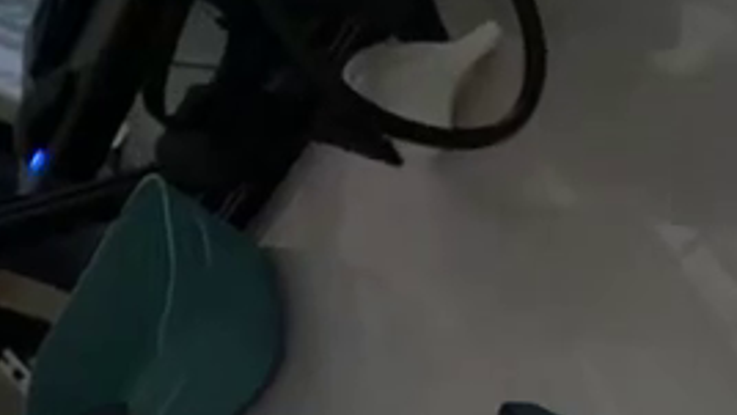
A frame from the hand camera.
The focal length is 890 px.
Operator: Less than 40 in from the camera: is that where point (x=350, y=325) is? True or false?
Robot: true
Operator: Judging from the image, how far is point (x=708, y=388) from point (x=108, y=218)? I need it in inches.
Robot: approximately 15.5 in
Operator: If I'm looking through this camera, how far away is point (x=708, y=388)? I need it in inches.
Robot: approximately 11.0 in
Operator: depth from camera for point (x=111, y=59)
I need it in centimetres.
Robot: approximately 88.3 cm
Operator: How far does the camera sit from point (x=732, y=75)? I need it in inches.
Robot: approximately 12.5 in
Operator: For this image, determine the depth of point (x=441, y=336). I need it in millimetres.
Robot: approximately 390 mm
